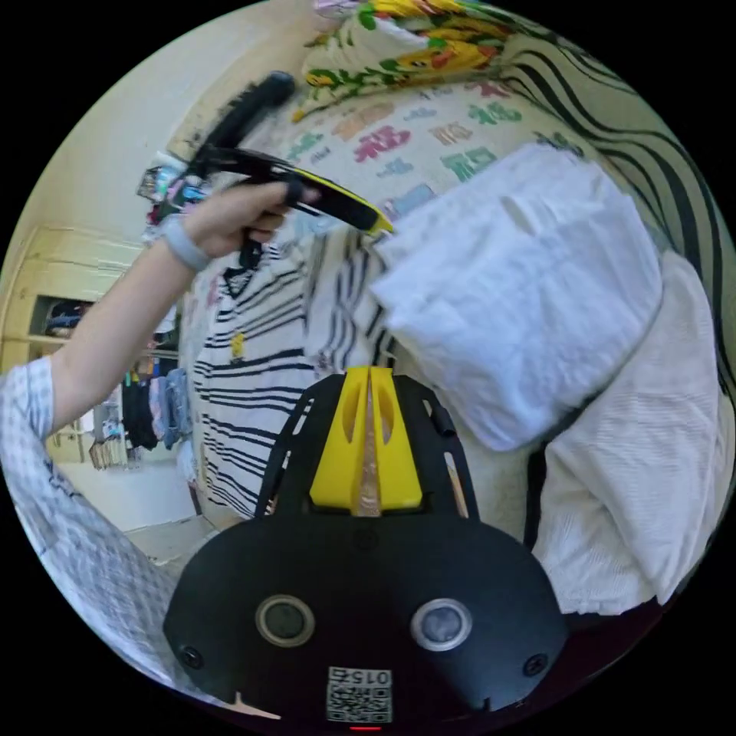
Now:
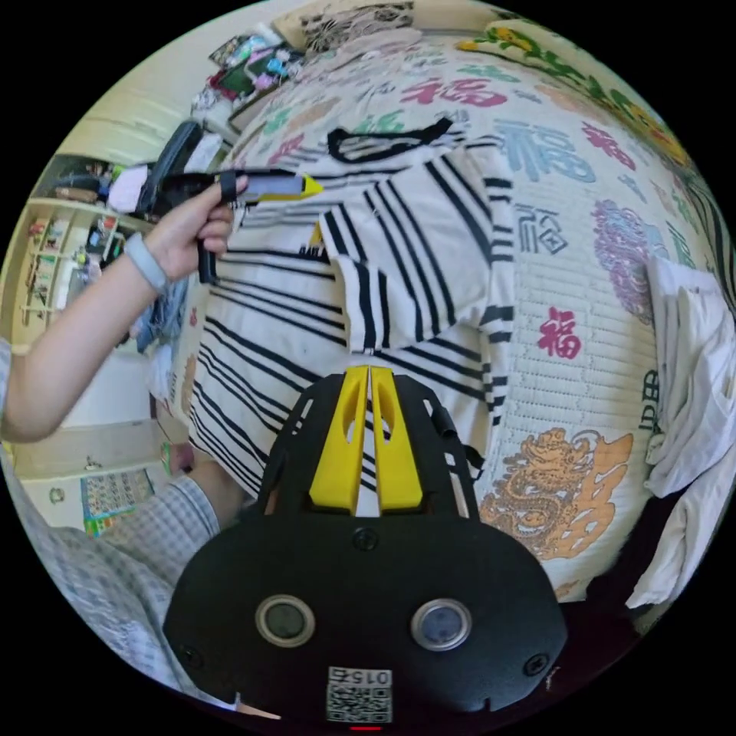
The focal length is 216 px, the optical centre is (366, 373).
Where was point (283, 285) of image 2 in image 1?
[225, 387]
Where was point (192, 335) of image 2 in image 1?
[198, 430]
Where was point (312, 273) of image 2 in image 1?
[233, 377]
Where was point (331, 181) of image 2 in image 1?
[230, 315]
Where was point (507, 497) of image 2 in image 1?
hidden
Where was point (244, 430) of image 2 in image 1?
[229, 478]
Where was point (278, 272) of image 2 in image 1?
[222, 380]
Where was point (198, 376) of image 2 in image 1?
[206, 454]
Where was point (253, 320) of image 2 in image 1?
[219, 411]
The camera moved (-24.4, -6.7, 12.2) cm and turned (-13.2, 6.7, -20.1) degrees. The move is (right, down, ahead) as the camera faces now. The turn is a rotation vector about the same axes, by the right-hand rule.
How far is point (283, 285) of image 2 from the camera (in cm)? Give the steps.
Match in image 1: (225, 387)
Lens distortion: too large to triangulate
Depth by eye ≈ 27.1 cm
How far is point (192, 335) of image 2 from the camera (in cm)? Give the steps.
Match in image 1: (198, 430)
Lens distortion: too large to triangulate
Depth by eye ≈ 40.8 cm
